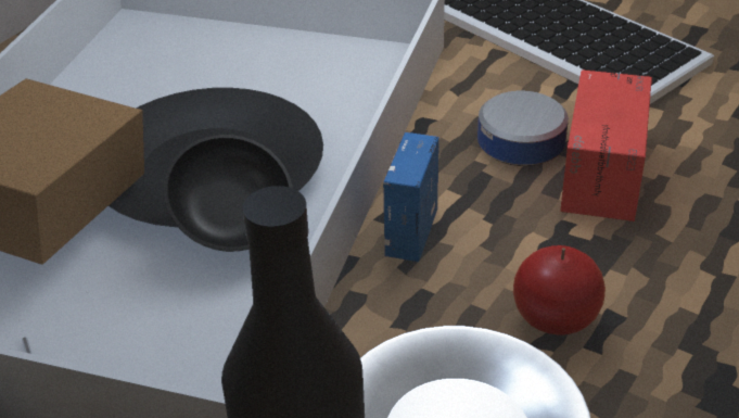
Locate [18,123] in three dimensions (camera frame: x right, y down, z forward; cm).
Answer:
(-30.2, -7.4, 91.2)

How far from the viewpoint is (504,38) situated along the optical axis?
1175mm

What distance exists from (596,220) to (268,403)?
0.490 meters

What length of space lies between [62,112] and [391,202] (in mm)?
304

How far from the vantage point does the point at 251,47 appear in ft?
3.925

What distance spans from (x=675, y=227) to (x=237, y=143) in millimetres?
391

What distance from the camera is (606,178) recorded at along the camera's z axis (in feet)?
3.041

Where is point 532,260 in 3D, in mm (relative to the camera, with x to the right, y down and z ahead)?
(125, 39, 826)

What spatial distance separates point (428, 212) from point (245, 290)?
17.0 centimetres

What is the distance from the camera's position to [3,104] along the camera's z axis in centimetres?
93.7

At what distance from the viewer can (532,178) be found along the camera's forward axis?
1001 millimetres

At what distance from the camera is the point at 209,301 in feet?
2.885

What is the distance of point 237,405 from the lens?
55.1 cm

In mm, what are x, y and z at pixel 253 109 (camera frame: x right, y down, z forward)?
(-117, -101, 1074)

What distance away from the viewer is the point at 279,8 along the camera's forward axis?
121.2 cm

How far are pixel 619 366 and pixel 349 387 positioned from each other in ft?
1.087

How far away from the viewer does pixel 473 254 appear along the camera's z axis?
921 millimetres
